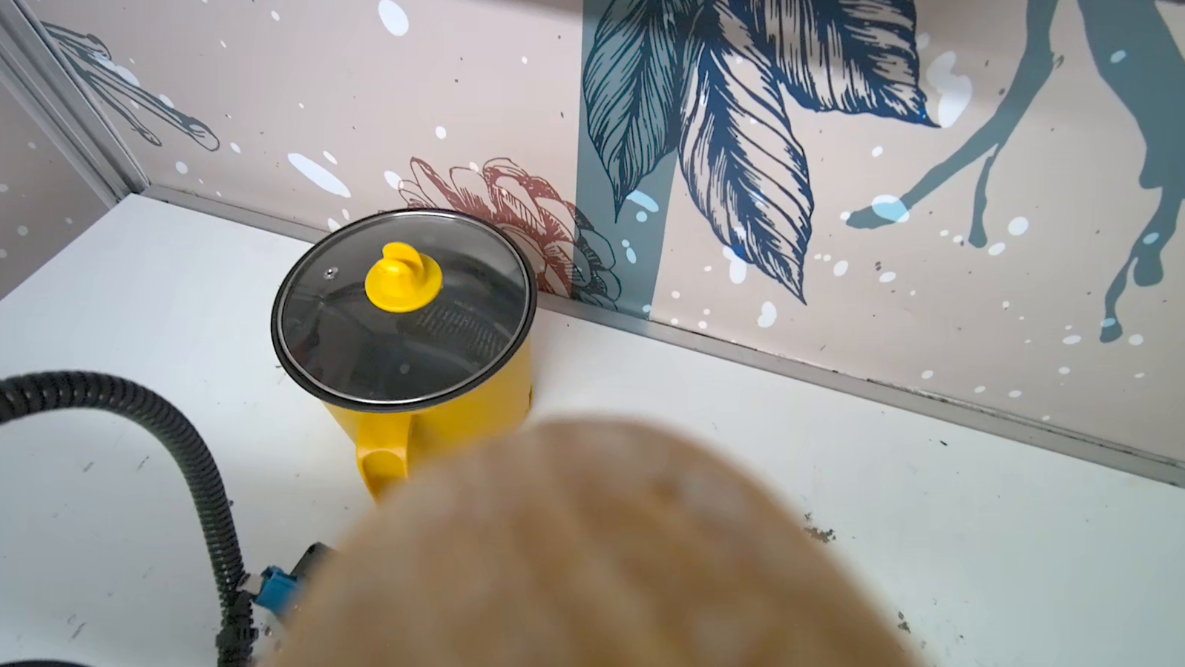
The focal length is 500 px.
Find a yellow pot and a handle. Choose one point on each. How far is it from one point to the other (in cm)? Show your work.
Yellow pot: pixel (406, 305), depth ≈ 32.0 cm
Handle: pixel (381, 441), depth ≈ 29.4 cm
Difference in the image plane ≈ 7.9 cm
Depth difference = 32.0 - 29.4 = 2.6 cm
Distance = √(difference in the image plane² + depth difference²) = √(7.9² + 2.6²) = 8.3 cm
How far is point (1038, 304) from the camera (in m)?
0.408
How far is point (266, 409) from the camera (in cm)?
43.4
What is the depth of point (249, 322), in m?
0.480
